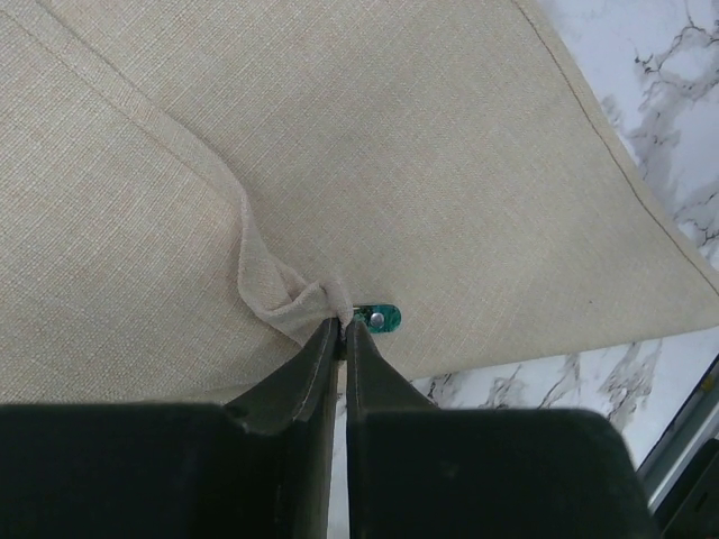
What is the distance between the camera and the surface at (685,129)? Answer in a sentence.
The camera sees the surface at (685,129) at a depth of 26.6 centimetres.
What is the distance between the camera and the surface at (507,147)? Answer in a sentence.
The camera sees the surface at (507,147) at a depth of 21.5 centimetres.
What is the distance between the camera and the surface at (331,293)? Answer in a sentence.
The camera sees the surface at (331,293) at a depth of 18.1 centimetres.
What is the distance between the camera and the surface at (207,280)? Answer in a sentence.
The camera sees the surface at (207,280) at a depth of 16.5 centimetres.
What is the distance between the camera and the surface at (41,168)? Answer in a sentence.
The camera sees the surface at (41,168) at a depth of 14.2 centimetres.
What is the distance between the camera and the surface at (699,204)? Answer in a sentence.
The camera sees the surface at (699,204) at a depth of 27.8 centimetres.
